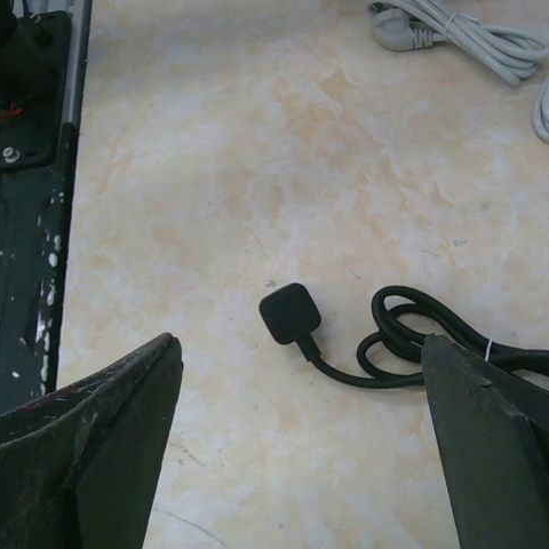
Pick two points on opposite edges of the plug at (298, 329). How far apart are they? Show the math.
True size ≈ 5.2 cm
Edge pixels: (278, 290), (313, 359)
Size in pixels = √((313 − 278)² + (359 − 290)²) = 77 px
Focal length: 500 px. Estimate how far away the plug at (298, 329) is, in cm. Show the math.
Depth = focal length × true size / size in pixels = 500 × 5.2 / 77 = 33.8 cm
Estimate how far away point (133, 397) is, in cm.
10.8
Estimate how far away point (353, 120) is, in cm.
42.9
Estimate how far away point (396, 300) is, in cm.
35.7
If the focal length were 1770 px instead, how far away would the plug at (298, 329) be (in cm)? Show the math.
Depth = focal length × true size / size in pixels = 1770 × 5.2 / 77 = 119.5 cm
